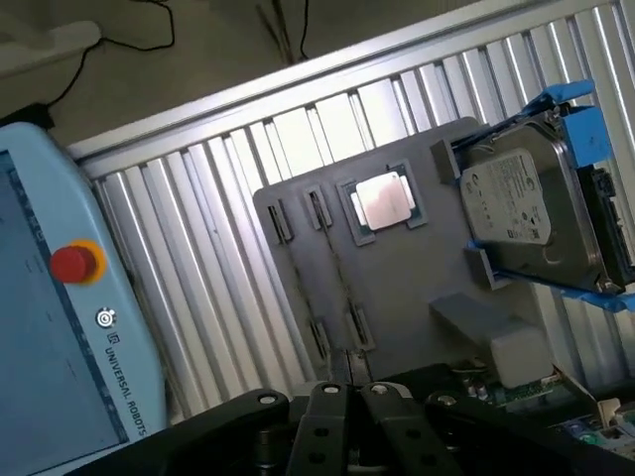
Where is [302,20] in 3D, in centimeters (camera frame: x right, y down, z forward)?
(-4.3, -65.8, 114.7)

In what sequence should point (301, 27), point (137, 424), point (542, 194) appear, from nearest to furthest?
point (542, 194), point (137, 424), point (301, 27)

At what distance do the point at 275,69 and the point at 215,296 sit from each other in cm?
99.5

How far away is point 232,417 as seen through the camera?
9.2 cm

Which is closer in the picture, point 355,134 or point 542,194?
point 542,194

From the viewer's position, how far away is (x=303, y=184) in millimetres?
343

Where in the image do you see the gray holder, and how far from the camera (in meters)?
(417,289), 0.346 meters

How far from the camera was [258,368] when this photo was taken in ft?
1.184

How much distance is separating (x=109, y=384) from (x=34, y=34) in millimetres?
1297

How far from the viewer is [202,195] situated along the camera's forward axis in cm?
35.5

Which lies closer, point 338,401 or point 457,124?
point 338,401

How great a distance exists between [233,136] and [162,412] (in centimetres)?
24.6

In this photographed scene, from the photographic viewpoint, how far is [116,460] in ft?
0.245

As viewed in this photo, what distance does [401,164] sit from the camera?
32.9 cm

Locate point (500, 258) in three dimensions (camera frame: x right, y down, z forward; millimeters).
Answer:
(143, 12, 302)

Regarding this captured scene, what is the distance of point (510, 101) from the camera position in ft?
1.129

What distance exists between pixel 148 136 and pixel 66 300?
159 millimetres

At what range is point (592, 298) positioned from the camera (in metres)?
0.211
